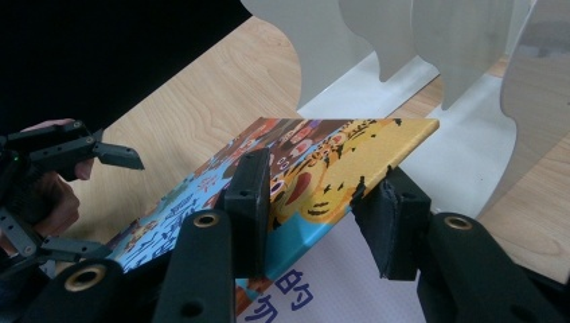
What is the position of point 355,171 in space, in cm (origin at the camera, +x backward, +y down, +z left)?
(-9.3, 0.3, -2.3)

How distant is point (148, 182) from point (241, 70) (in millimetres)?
205

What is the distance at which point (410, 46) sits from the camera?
0.263m

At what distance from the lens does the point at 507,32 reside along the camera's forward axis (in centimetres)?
22.5

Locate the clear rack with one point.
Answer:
(430,46)

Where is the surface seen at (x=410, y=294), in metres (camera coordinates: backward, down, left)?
(-0.175, 0.080, -0.076)

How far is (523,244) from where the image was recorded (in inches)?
6.92

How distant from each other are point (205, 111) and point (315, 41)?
0.188 meters

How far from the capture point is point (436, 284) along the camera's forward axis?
0.066 meters

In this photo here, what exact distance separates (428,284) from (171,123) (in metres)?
0.416

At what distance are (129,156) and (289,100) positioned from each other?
18.1cm

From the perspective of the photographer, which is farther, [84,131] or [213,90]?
[213,90]

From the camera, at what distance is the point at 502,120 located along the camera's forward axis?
8.96 inches

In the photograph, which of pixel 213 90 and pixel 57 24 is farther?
pixel 57 24

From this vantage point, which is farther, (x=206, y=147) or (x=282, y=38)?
(x=282, y=38)

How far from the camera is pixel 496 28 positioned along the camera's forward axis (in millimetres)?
214

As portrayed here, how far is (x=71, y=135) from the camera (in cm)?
26.4

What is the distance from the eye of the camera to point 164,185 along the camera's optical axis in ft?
1.132
